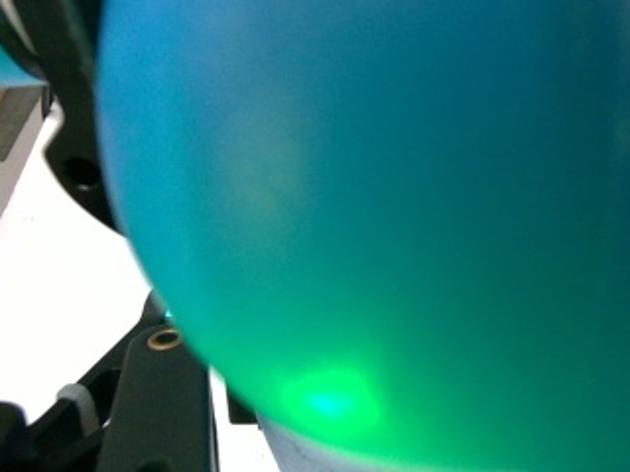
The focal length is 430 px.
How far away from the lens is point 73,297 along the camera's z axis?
266mm

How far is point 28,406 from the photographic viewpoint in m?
0.231

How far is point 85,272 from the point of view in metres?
0.276

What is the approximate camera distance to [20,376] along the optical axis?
9.45 inches

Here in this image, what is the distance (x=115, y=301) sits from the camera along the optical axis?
0.865ft

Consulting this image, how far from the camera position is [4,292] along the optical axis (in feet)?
0.884

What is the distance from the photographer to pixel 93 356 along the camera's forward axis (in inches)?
9.65
